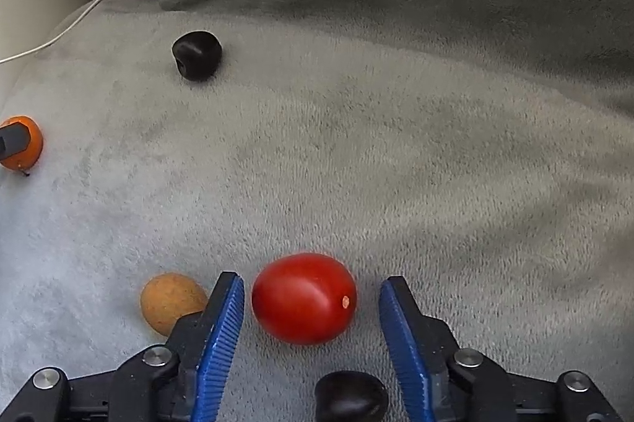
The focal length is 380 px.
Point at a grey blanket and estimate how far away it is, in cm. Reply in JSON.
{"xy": [509, 35], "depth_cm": 15.2}
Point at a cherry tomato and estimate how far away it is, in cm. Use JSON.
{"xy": [303, 298], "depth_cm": 10.7}
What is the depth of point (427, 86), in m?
0.144
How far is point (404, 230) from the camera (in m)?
0.129
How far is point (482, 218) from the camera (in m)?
0.121
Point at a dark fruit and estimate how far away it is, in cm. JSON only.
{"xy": [351, 401], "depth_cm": 10.1}
